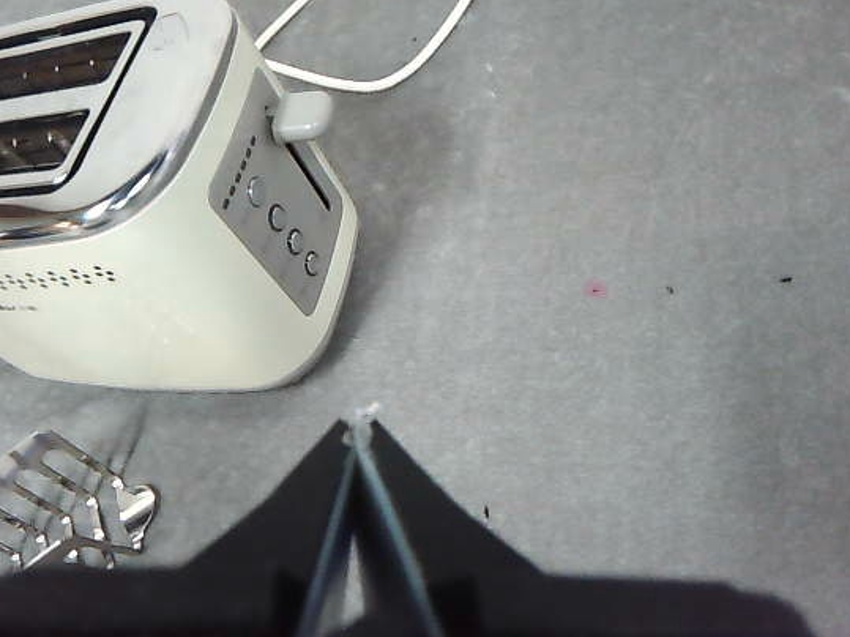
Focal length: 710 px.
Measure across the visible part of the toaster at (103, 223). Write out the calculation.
Real size ≈ 21.9 cm
Opposite edges: (103, 3), (103, 383)
Apparent size = 383 - 3 = 380 px
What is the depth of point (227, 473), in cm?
41.4
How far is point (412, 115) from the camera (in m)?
0.508
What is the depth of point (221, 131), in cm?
31.5
